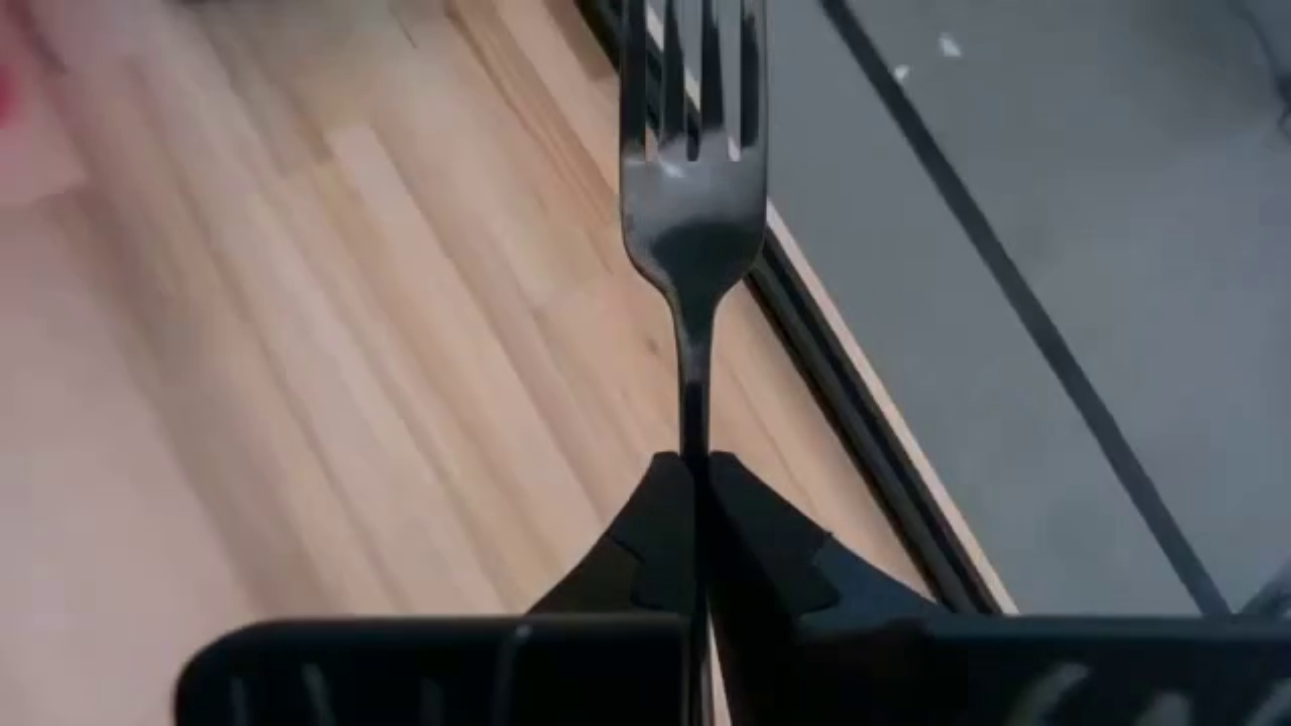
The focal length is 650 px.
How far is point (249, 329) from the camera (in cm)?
28.9
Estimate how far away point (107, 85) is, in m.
0.295
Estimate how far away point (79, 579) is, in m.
0.255
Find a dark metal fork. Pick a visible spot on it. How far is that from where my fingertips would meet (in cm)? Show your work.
Where the fingertips would meet: at (704, 477), depth: about 10.9 cm
Dark metal fork: at (692, 194), depth: about 10.5 cm
Forward = object depth - fingertip depth = 10.5 - 10.9 = -0.4 cm
Right of the fingertips: about -0.2 cm
Down from the fingertips: about -4.6 cm
Total distance = sqrt(forward^2 + right^2 + down^2) = sqrt((-0.4)^2 + (-0.2)^2 + (-4.6)^2) = 4.6 cm
